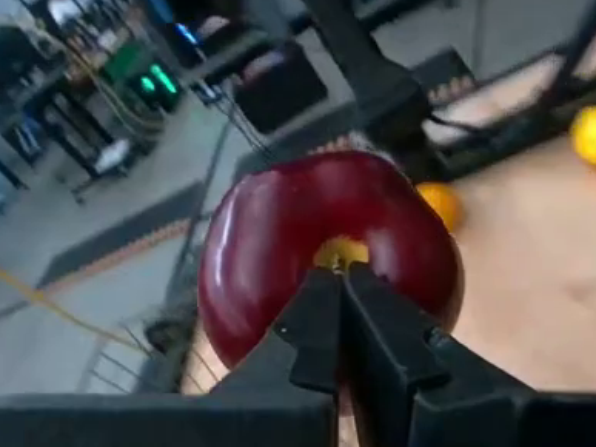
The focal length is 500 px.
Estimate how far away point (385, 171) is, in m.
0.124
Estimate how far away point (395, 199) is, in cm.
11.9
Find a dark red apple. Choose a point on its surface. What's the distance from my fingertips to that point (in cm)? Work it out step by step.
Where the fingertips would meet: pixel (345, 293), depth ≈ 11.0 cm
Dark red apple: pixel (331, 210), depth ≈ 11.7 cm
Forward = object depth − fingertip depth = 11.7 − 11.0 = 0.7 cm
Right of the fingertips ≈ -0.3 cm
Down from the fingertips ≈ -1.8 cm
Distance = √(forward² + right² + down²) = √(0.7² + (-0.3)² + (-1.8)²) = 2.0 cm
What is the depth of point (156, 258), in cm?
276.8
